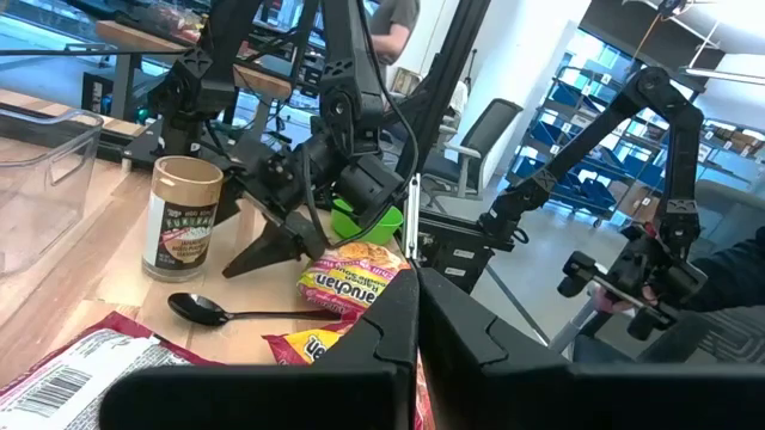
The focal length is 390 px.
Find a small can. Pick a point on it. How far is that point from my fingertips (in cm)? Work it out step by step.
Where the fingertips would meet: pixel (420, 286), depth ≈ 11.0 cm
Small can: pixel (179, 216), depth ≈ 34.9 cm
Ahead = object depth − fingertip depth = 34.9 − 11.0 = 23.9 cm
Right of the fingertips ≈ -19.6 cm
Down from the fingertips ≈ -2.1 cm
Straight-line distance = √(ahead² + right² + down²) = √(23.9² + (-19.6)² + (-2.1)²) = 31.0 cm
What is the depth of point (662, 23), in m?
4.454
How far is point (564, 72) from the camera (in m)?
4.470
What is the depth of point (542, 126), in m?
4.499
